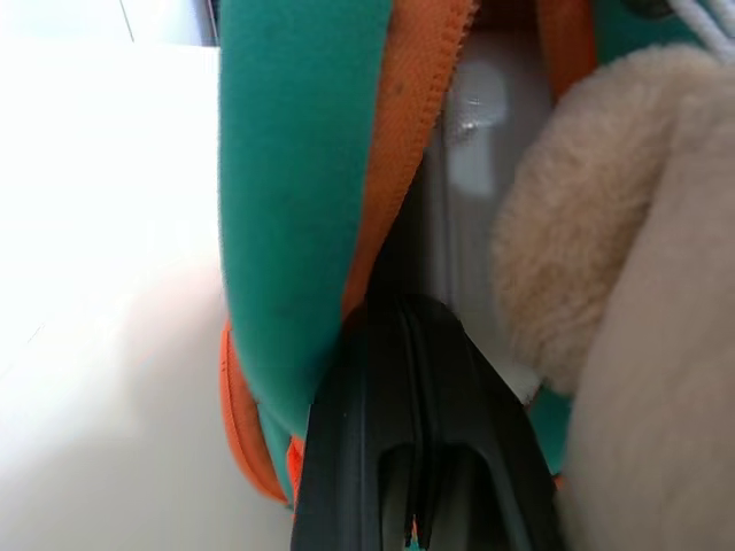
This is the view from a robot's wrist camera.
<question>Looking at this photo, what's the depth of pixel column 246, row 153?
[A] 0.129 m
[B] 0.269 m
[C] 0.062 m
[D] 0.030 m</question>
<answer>C</answer>
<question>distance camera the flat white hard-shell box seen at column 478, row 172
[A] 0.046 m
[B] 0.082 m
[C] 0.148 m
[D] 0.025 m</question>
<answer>B</answer>
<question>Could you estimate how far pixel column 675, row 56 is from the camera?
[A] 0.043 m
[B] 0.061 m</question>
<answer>B</answer>
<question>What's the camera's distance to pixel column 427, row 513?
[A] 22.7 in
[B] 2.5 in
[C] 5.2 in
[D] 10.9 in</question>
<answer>B</answer>
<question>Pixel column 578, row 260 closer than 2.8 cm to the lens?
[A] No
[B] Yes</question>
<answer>A</answer>
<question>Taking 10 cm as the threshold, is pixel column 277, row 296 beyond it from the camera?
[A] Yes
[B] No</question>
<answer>B</answer>
